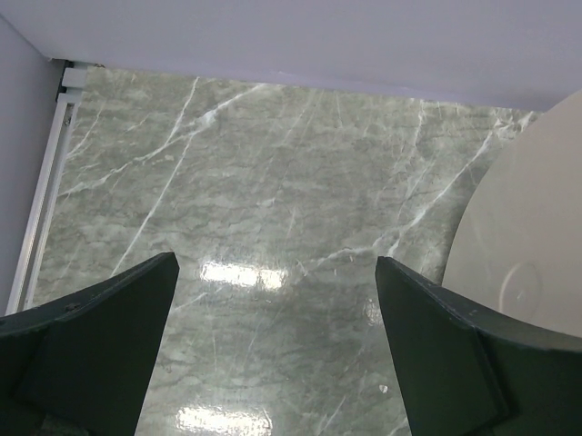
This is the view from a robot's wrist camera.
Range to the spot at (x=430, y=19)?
26.8cm
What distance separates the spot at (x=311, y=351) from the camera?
31.1cm
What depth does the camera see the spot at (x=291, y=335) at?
31.4cm
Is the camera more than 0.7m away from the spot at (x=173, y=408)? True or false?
false
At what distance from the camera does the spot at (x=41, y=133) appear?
37.4cm
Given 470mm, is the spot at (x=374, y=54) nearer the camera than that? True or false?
true
